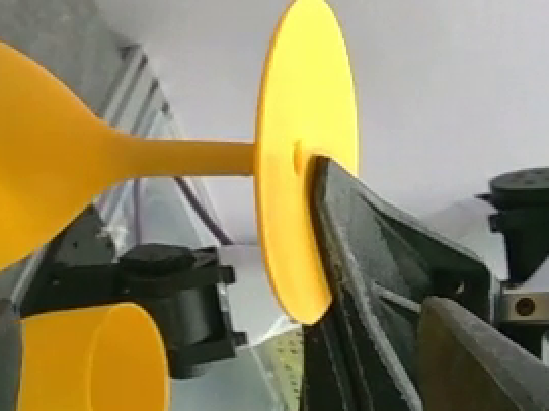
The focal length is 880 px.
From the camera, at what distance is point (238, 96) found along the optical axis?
2.940ft

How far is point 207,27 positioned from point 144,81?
0.085 meters

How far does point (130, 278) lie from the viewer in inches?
23.58

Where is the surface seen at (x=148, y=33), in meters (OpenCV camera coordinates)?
(-0.125, -0.170, 0.859)

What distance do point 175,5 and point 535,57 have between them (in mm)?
340

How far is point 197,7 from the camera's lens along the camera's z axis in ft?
2.730

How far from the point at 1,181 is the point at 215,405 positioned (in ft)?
2.524

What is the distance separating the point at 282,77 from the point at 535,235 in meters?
0.433

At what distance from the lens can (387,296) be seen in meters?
0.233

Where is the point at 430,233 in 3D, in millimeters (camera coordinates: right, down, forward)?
(44, 8, 252)

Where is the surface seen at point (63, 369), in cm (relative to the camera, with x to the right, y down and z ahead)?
(-9.8, 7.6, 40.1)

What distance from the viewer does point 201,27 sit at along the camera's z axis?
2.775 ft

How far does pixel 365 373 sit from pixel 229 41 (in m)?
0.663

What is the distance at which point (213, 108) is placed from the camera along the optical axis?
911mm

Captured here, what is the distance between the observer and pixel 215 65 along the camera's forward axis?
34.50 inches

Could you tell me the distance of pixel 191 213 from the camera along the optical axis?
0.949m

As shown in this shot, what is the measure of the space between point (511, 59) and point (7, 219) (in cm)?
68.3

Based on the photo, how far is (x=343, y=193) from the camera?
219 millimetres
